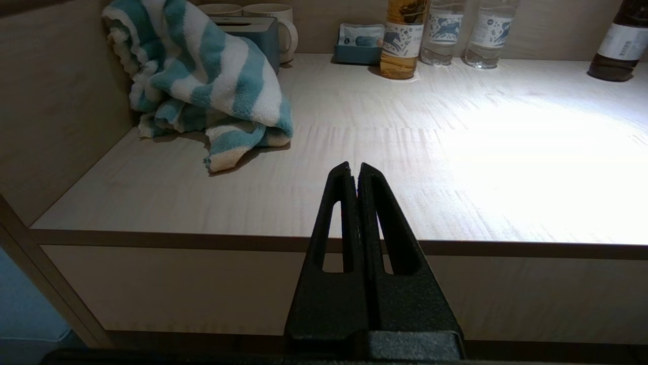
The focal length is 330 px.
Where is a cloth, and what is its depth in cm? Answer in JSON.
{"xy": [202, 85], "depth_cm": 38.4}
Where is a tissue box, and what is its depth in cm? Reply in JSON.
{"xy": [252, 32], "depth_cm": 47.5}
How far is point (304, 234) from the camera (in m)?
0.286
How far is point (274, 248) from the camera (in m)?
0.288
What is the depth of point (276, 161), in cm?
37.4
